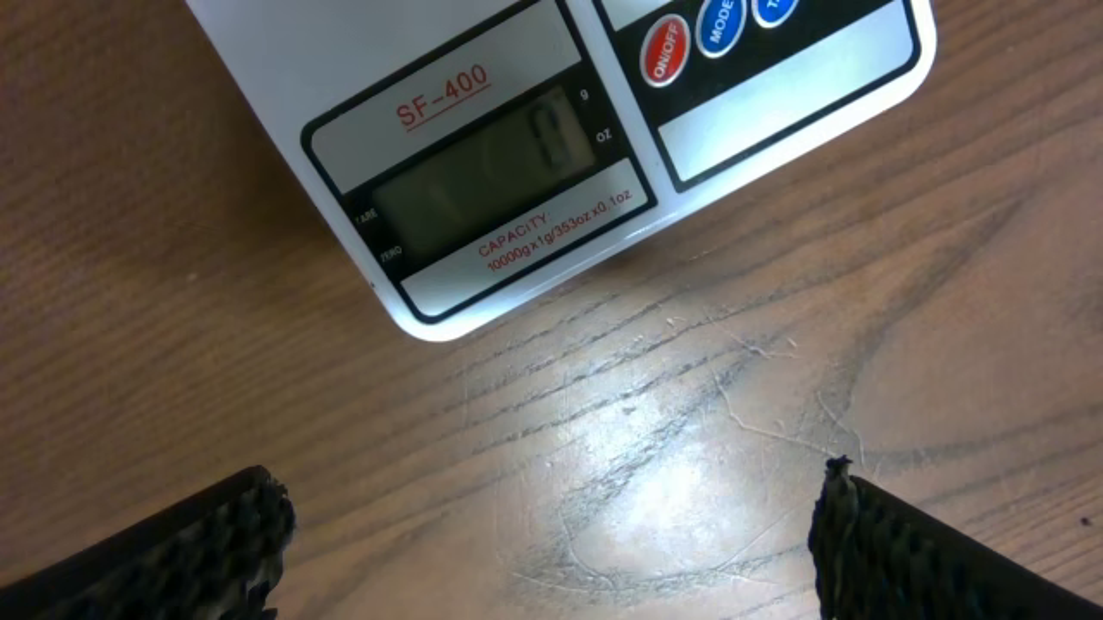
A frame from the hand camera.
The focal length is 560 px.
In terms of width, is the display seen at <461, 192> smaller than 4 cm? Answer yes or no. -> Yes.
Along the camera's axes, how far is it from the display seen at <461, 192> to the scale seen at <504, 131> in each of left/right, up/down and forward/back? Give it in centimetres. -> Right: 1.1 cm; up: 1.4 cm; back: 0.4 cm.
